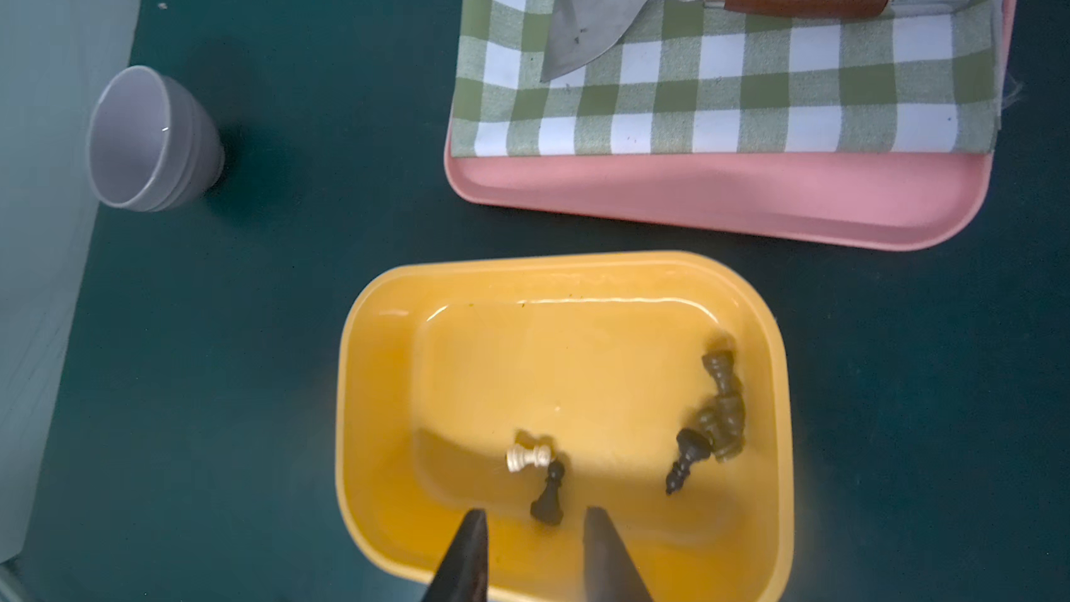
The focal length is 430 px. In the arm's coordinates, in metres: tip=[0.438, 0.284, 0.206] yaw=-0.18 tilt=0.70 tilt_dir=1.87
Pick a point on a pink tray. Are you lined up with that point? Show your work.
Pink tray: pixel (715, 200)
Spot straight below the gripper: (630, 425)
Gap right in the image ≈ 0.054 m
Gap up in the image ≈ 0.127 m
Image right, in the arm's axes = (cos(yaw), sin(yaw)) = (cos(-0.18), sin(-0.18)) = (0.984, -0.179)
Image up, in the arm's axes = (-sin(yaw), cos(yaw)) = (0.179, 0.984)
Move = gap right × image right + gap up × image up = 0.054 × (0.984, -0.179) + 0.127 × (0.179, 0.984) = (0.076, 0.115) m
New position = tip + move = (0.438, 0.284) + (0.076, 0.115) = (0.514, 0.399) m
Length of the move = √(0.076² + 0.115²) = 0.138 m
Lined up (within 0.02 m)? 0.138 ≥ 0.02, so no
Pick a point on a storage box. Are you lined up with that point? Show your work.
Storage box: pixel (361, 423)
Spot straight below the gripper: (630, 425)
Gap right in the image ≈ -0.162 m
Gap up in the image ≈ -0.001 m
Image right, in the arm's axes = (cos(yaw), sin(yaw)) = (cos(-0.18), sin(-0.18)) = (0.984, -0.179)
Image up, in the arm's axes = (-sin(yaw), cos(yaw)) = (0.179, 0.984)
Move = gap right × image right + gap up × image up = -0.162 × (0.984, -0.179) + (-0.001) × (0.179, 0.984) = (-0.160, 0.028) m
New position = tip + move = (0.438, 0.284) + (-0.160, 0.028) = (0.278, 0.312) m
Length of the move = √((-0.160)² + 0.028²) = 0.162 m
Lined up (within 0.02 m)? 0.162 ≥ 0.02, so no
